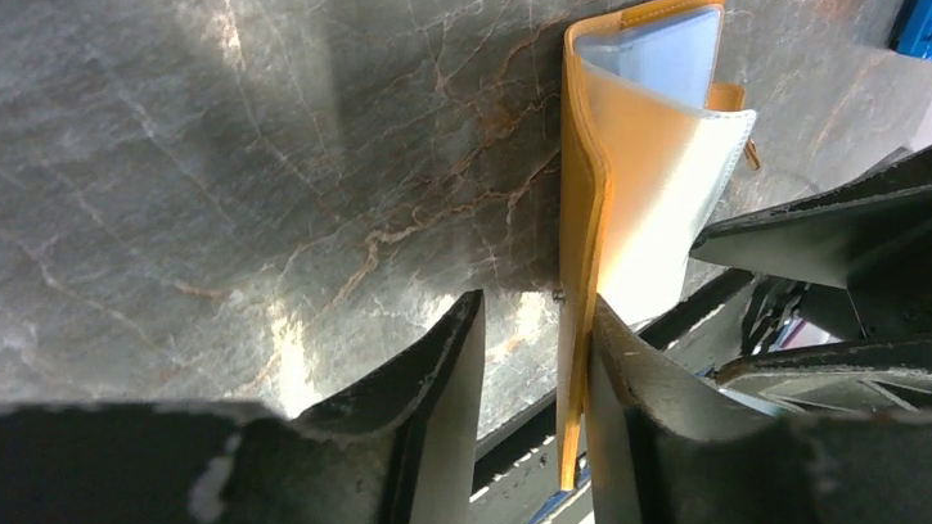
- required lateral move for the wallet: Right.
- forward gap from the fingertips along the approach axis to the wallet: 3.4 centimetres.
